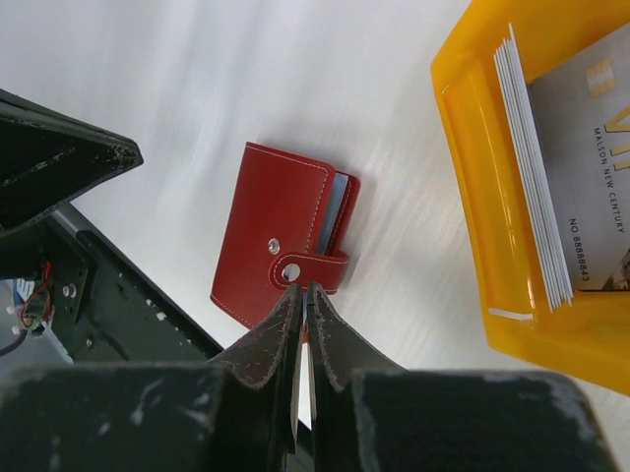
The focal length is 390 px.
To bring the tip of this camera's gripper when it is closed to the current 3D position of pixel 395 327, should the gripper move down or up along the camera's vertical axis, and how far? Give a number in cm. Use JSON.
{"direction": "down", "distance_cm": 2.6}

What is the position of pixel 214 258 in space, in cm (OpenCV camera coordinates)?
(-7.2, 1.3, 27.4)

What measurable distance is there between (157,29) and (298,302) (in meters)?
0.286

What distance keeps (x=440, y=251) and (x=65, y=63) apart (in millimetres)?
411

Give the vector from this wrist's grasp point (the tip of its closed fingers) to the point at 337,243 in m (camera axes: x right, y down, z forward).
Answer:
(0.016, -0.018, 0.065)

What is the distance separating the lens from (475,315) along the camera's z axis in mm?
180

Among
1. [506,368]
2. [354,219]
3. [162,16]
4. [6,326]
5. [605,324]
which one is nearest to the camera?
[605,324]

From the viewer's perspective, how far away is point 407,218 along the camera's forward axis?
0.198 metres

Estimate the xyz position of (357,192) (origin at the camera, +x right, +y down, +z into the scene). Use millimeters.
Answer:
(23, -26, 211)

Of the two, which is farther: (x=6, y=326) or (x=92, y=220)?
(x=6, y=326)

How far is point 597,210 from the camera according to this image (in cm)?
14.1

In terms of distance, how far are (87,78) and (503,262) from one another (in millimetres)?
395

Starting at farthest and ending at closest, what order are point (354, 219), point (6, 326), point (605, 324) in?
point (6, 326) → point (354, 219) → point (605, 324)

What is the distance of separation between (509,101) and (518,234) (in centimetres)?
4.4

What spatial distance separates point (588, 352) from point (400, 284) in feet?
0.336

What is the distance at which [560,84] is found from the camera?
147mm

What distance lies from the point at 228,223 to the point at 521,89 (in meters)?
0.176

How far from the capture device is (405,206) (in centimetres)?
19.8

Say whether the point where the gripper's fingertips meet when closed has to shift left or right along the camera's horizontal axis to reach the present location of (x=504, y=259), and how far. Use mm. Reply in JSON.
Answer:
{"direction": "right", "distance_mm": 72}

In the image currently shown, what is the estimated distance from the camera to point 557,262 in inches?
4.49

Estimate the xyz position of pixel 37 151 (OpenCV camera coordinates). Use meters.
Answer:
(-0.140, -0.044, 0.192)

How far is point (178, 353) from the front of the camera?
0.966ft

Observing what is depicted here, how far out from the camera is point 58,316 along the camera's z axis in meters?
0.384

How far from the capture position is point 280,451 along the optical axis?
0.063 m

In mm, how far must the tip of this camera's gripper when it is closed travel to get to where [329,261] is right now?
52

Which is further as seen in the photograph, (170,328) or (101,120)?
(101,120)

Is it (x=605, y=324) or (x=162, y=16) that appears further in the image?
(x=162, y=16)
